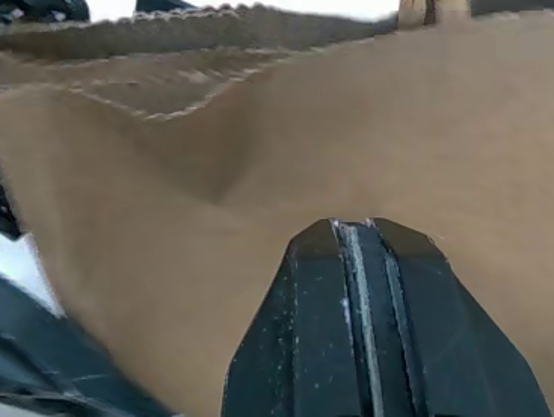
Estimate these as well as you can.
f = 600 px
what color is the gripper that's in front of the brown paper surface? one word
Black
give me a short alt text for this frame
Wrist camera view of a brown paper bag
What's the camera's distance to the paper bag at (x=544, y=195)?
103 mm.
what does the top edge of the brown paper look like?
It has a jagged, zigzag-cut edge.
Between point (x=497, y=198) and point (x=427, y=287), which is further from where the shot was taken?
Point (x=497, y=198).
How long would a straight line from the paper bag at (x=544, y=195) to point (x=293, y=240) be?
49 mm.
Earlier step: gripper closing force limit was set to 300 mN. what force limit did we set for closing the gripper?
The gripper closing force limit was set to 300 mN.
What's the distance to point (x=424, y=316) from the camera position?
67 mm.
